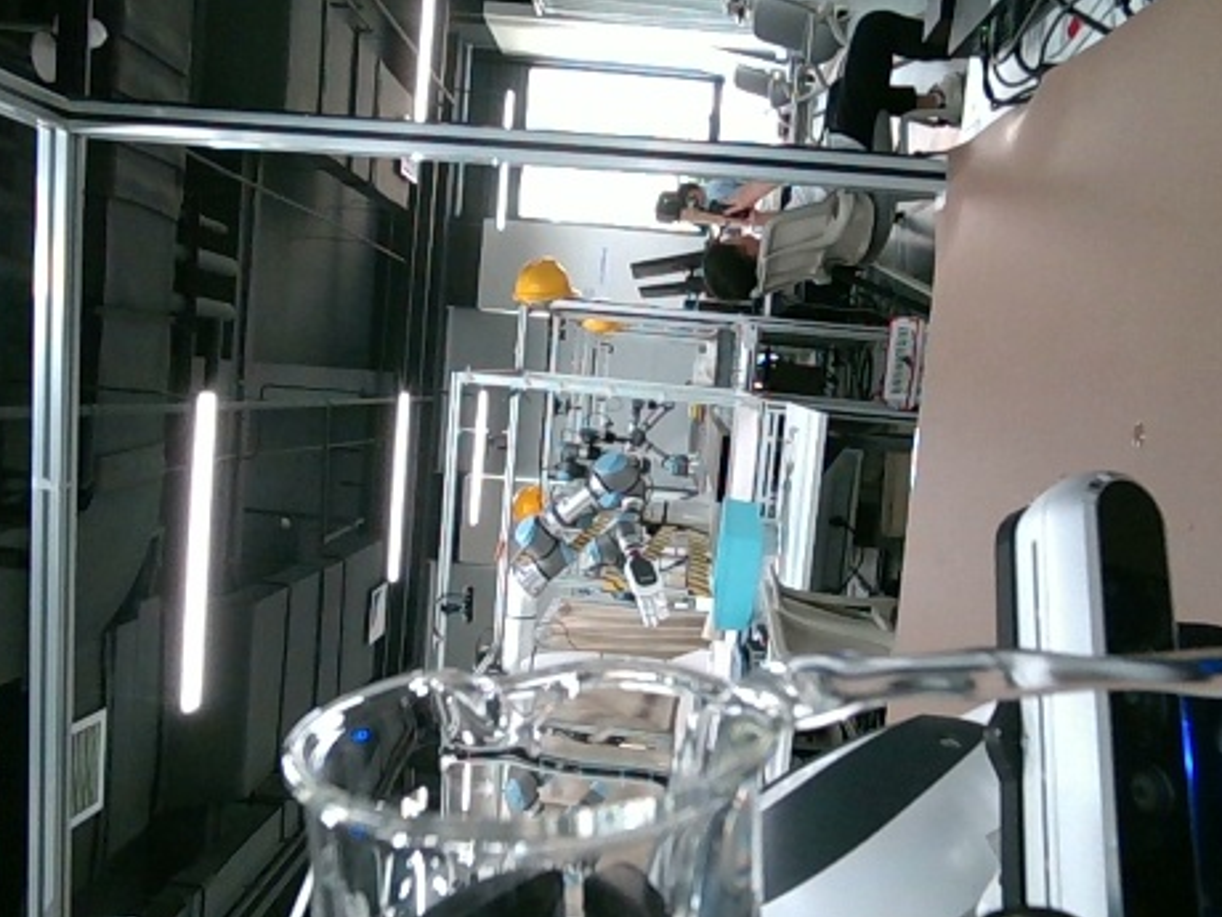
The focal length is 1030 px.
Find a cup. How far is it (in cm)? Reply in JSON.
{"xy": [535, 838], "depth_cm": 8.8}
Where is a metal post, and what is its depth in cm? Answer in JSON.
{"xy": [57, 150], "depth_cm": 130.2}
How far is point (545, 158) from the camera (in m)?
1.291
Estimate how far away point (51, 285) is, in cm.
131.4
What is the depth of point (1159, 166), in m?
0.720
